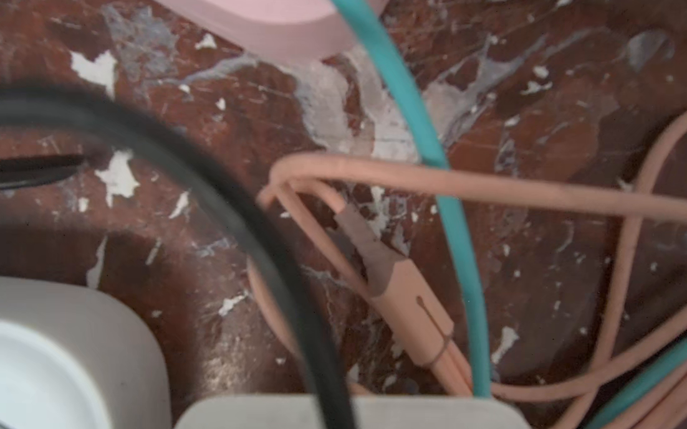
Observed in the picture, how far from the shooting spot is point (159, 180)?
10.9 centimetres

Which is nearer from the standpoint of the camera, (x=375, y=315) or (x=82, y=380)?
(x=82, y=380)

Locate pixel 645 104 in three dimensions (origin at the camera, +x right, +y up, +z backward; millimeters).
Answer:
(77, 26, -107)

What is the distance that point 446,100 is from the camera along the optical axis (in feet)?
0.351

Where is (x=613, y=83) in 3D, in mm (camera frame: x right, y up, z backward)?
(68, 30, -107)

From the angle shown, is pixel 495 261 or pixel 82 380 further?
pixel 495 261

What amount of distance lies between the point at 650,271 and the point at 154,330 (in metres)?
0.133

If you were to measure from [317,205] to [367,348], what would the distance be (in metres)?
0.038

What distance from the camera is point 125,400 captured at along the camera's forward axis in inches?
3.45

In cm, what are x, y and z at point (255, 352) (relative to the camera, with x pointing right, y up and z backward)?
(-2.3, -3.5, -11.2)

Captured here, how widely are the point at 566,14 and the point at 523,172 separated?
0.121 ft

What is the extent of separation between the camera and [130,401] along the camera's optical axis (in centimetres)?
8.9

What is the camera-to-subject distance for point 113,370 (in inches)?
3.44

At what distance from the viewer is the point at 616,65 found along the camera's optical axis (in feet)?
0.349

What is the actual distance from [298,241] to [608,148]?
8.3 cm

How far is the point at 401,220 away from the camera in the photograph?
4.29 inches

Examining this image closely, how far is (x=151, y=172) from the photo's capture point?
108mm

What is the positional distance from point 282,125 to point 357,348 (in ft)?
0.190

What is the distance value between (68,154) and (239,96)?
0.045 m

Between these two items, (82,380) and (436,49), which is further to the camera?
(436,49)

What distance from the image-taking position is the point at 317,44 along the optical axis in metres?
0.092
